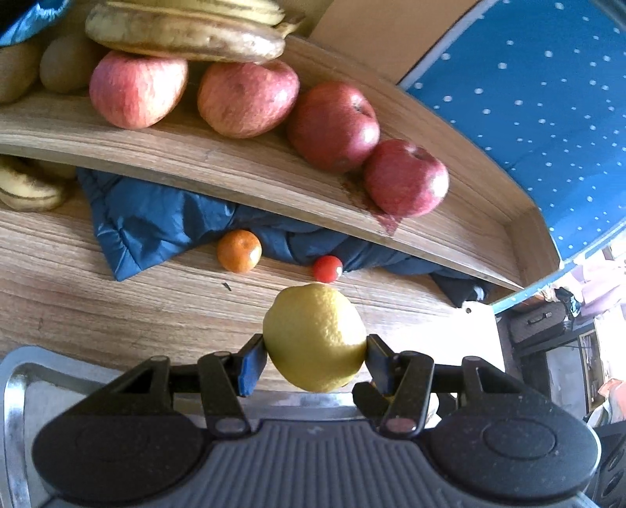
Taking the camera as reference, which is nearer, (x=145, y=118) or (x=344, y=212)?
(x=145, y=118)

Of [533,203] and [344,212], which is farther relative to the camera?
[533,203]

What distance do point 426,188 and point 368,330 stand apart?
0.451 ft

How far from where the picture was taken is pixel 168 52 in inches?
4.04

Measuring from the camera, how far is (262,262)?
0.238 metres

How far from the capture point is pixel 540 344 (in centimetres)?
157.4

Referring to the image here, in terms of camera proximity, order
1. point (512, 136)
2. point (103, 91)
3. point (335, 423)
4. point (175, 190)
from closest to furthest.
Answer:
1. point (335, 423)
2. point (103, 91)
3. point (175, 190)
4. point (512, 136)

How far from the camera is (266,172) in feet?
0.619

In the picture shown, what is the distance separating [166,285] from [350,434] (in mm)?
178

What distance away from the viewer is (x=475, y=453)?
45mm

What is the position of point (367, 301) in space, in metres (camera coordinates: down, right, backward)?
(0.032, 0.051, -0.276)

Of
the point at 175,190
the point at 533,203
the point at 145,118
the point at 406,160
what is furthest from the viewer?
the point at 533,203

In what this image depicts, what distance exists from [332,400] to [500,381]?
147 mm

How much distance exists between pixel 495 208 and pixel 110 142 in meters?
0.444

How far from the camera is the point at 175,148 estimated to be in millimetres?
160

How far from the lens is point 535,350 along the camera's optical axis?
1.603 meters

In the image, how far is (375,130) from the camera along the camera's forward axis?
18.9 centimetres

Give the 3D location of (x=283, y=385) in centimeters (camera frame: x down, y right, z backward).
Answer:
(8.6, -2.2, -20.1)

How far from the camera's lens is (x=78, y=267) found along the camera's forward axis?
157mm

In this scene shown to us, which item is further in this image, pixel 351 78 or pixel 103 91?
pixel 351 78

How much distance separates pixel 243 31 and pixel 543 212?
46.2 centimetres

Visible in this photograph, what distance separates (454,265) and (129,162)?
290 millimetres

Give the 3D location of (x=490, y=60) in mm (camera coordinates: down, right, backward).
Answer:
(-184, 156, -169)
